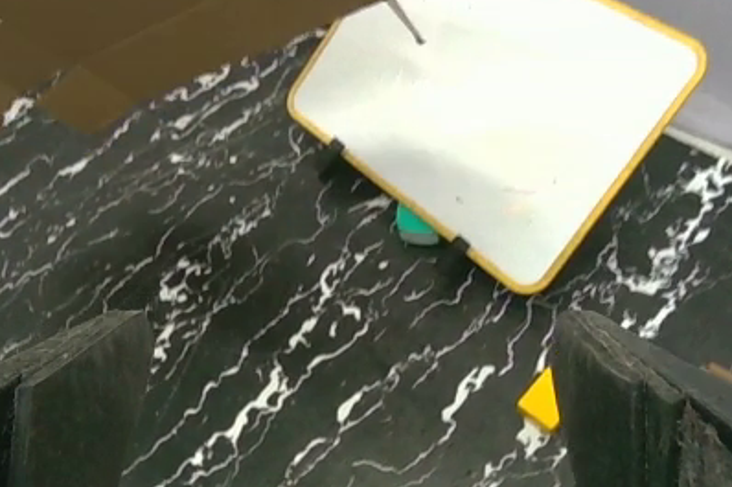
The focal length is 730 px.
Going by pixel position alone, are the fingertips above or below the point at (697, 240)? In the picture, the fingertips are below the point at (697, 240).
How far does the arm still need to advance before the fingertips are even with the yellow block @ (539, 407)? Approximately 13.8 cm.
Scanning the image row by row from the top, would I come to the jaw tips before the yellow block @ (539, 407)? Yes.
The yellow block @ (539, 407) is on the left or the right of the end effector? Should be right.
